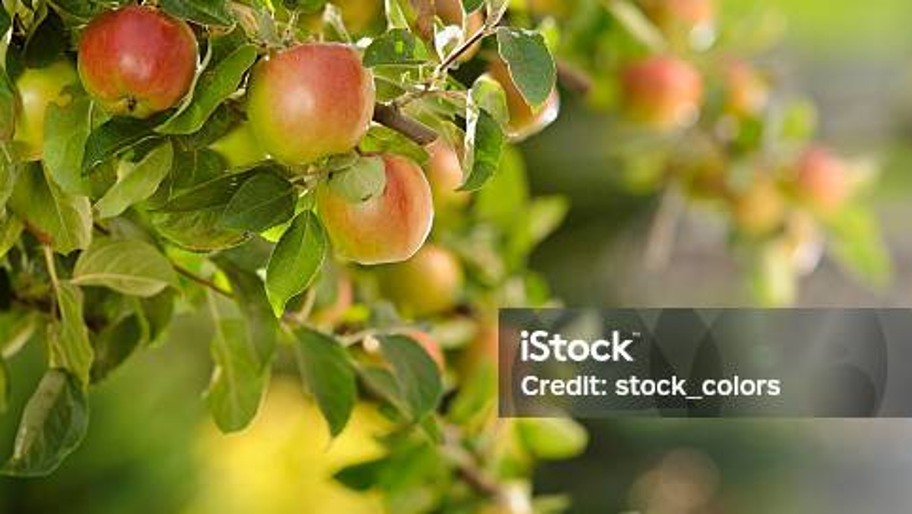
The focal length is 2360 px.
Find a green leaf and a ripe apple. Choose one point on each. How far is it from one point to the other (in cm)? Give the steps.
Green leaf: pixel (235, 367), depth ~ 146.7 cm
Ripe apple: pixel (310, 102), depth ~ 120.6 cm
Offset in the image plane ~ 16.0 cm
Depth offset = 146.7 - 120.6 = 26.1 cm
Distance = sqrt(offset in the image plane**2 + depth offset**2) = sqrt(16.0**2 + 26.1**2) = 30.6 cm
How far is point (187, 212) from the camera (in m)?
1.277
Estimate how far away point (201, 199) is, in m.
1.276
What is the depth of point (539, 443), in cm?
183.3
